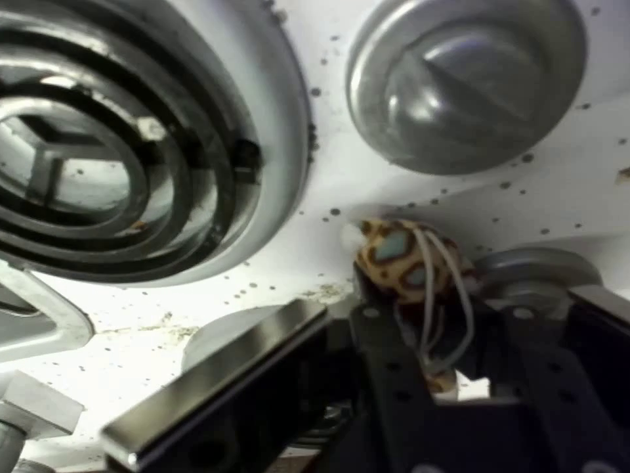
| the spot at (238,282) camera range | 0.18 m |
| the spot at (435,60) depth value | 0.10 m |
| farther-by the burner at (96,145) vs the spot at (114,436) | 0.05 m |
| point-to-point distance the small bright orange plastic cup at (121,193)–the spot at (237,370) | Not in this picture |
